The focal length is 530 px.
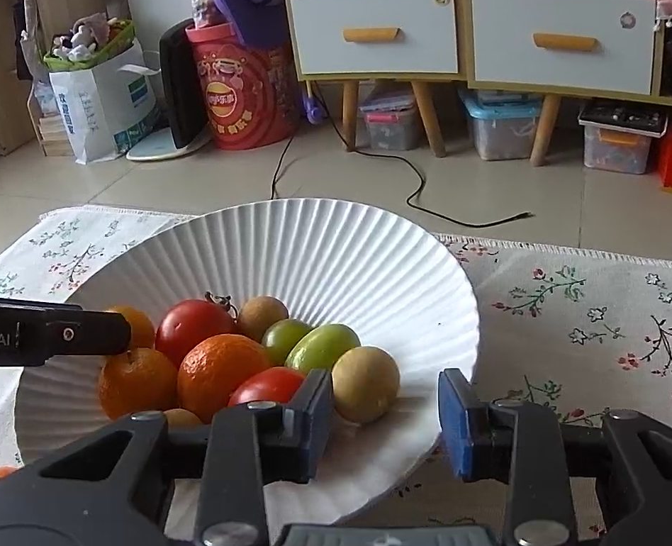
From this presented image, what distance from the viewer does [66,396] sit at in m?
0.21

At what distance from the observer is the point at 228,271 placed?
11.18 inches

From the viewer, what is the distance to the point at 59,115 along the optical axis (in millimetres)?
1531

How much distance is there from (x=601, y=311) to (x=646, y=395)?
56 millimetres

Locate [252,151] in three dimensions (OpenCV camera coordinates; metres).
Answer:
(-0.217, -0.310, 1.322)

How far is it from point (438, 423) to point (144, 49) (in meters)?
1.74

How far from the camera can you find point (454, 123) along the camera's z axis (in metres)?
1.15

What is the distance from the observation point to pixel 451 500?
0.18m

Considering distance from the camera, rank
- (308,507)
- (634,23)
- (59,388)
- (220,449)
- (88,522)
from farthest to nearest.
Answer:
(634,23)
(59,388)
(308,507)
(220,449)
(88,522)

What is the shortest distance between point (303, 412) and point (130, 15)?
5.954 feet

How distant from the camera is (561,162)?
1.05 m

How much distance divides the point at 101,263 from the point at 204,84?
1049 mm

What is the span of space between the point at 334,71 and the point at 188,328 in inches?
38.35

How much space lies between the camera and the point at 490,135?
3.503ft

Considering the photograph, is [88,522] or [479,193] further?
[479,193]

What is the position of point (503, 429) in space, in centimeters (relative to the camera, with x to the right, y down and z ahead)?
(3.1, 3.0, 9.4)

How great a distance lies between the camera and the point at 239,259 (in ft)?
0.94

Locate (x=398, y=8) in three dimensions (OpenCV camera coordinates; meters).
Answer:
(0.114, -0.521, 0.946)

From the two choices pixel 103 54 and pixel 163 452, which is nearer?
pixel 163 452

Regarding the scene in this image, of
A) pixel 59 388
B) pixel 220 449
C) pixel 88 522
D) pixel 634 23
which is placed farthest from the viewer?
pixel 634 23

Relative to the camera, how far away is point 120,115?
1.44 metres

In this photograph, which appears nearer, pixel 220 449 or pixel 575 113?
pixel 220 449

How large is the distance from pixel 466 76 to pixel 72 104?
1.13 m
